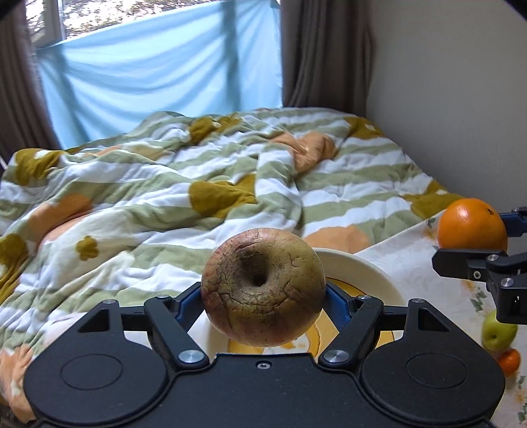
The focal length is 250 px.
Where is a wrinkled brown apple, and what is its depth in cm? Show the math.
Position in the image: (264, 280)
Endpoints: (202, 278), (324, 296)
Apparent size = sqrt((324 - 202)^2 + (296 - 278)^2) = 123 px
True size: about 6.2 cm
Depth = focal length * true size / apparent size = 250 * 6.2 / 123 = 12.6 cm
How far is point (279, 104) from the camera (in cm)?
129.6
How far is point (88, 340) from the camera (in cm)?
5.8
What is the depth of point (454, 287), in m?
0.24
